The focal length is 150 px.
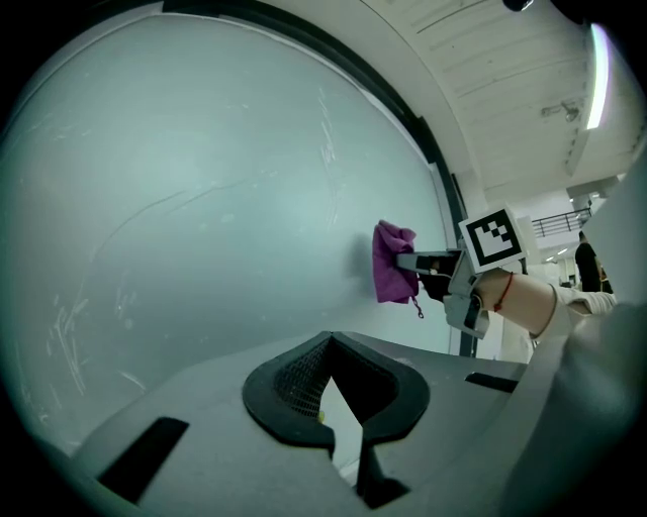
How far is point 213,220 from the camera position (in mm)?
135

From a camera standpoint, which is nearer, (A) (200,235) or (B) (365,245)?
(A) (200,235)

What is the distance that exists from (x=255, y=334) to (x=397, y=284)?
22.8 cm

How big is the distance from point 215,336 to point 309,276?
126mm

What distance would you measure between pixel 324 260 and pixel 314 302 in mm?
59

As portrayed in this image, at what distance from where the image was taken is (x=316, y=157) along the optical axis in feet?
0.763

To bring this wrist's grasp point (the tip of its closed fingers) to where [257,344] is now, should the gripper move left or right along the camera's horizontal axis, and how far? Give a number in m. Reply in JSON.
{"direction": "left", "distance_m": 0.081}

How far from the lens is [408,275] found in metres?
0.244

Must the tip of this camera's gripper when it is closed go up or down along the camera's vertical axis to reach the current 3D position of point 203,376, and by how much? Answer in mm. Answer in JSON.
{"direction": "down", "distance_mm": 64}

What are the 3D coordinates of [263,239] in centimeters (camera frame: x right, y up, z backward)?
(-7.0, 2.0, -16.6)

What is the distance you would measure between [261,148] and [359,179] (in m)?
0.199

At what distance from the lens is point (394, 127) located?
21.80 inches

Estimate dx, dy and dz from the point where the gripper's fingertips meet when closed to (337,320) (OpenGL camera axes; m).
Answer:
(0.009, -0.037, -0.100)

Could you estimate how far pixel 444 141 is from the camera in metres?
1.062

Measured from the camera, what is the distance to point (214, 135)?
137mm

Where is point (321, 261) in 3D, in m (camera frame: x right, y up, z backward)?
(-0.005, -0.004, -0.210)

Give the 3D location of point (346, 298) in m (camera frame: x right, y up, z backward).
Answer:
(0.032, -0.062, -0.226)

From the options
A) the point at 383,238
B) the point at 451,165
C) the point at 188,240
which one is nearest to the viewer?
the point at 188,240

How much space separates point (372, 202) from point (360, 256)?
13.4cm

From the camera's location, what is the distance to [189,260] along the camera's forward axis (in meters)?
0.117

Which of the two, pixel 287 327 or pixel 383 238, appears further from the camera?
pixel 383 238

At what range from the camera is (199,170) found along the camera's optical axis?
0.417ft

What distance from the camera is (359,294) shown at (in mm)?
244

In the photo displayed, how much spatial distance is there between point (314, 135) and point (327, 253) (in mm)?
222

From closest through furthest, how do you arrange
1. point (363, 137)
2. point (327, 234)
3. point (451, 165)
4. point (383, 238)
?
point (327, 234) < point (383, 238) < point (363, 137) < point (451, 165)

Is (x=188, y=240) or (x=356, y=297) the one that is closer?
(x=188, y=240)

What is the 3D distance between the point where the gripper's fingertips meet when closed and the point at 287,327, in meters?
0.082
